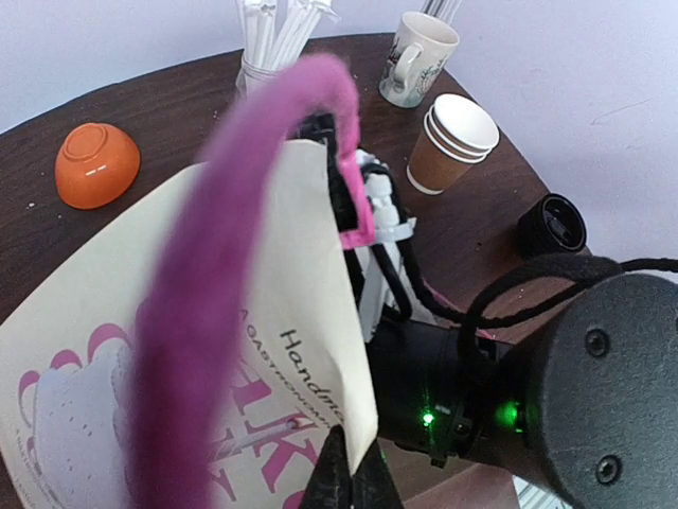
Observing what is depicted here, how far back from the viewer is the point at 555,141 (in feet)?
1.842

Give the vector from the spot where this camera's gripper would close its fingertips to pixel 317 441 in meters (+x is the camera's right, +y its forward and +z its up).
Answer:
(-0.012, 0.022, -0.010)

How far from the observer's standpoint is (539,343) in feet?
0.235

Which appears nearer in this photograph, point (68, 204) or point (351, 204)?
point (351, 204)

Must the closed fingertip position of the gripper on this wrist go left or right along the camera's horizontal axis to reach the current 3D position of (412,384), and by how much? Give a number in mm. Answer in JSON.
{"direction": "right", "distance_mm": 23}

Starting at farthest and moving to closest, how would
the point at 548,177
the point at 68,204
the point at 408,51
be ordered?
the point at 548,177 > the point at 408,51 > the point at 68,204

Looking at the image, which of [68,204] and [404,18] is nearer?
[68,204]

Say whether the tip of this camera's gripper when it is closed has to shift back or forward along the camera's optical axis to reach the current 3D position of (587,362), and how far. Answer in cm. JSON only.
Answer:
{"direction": "back", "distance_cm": 3.3}

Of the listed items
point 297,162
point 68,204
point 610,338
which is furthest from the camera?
point 68,204

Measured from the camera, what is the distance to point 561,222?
17.54 inches

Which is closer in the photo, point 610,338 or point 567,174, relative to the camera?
point 610,338

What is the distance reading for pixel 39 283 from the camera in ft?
0.947

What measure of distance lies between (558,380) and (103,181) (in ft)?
1.424

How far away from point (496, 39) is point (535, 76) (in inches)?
4.46

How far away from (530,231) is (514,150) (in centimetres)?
21.9

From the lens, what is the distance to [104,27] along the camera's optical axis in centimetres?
34.2

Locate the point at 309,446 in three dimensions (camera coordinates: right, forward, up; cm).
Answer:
(-1.4, 11.7, -6.6)

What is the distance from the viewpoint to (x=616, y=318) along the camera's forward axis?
0.203ft

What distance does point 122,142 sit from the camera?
344 millimetres

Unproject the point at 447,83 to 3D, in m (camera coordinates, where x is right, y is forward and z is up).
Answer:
(0.192, 0.615, 0.354)

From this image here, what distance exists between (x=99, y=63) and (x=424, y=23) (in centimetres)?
49.8

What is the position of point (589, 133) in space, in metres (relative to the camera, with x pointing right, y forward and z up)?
(0.420, 0.496, 0.230)

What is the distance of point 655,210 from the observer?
1.444 ft

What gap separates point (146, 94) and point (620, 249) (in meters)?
0.829

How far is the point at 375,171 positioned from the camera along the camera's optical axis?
14.3 centimetres

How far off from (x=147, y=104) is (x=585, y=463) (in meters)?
0.565

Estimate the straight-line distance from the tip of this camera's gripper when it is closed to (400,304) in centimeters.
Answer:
7.0
